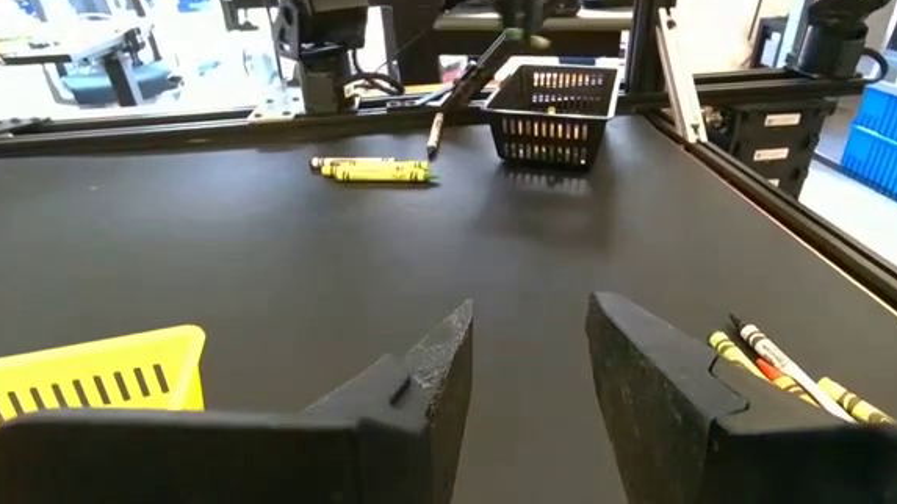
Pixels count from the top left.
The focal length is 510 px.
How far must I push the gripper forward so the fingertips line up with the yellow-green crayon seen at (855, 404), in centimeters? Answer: 8.3
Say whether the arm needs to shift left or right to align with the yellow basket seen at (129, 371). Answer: left
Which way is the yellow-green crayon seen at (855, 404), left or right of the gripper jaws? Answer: right
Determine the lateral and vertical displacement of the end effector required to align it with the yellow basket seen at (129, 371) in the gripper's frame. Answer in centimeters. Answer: left: 14.2; down: 6.3
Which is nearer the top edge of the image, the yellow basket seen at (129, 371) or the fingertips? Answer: the fingertips
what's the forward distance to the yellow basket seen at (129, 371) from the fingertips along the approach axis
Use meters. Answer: 0.065
